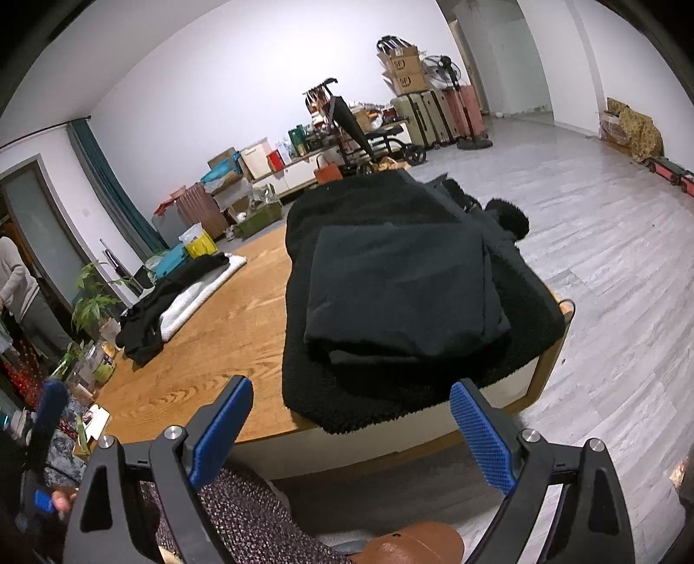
(1) Depth of the worktop at (195,347) from the viewer? Use cm.
Solution: 51.2
(2) Let me know the depth of the fleece garment at (347,391). Use cm.
Solution: 24.8
(3) Is it the folded garment at (401,286) or the spot at (250,93) that's farther from the camera?
Solution: spot at (250,93)
(4) How far away does the spot at (198,462) sit from the point where this was shot? Use cm.
Solution: 5.9
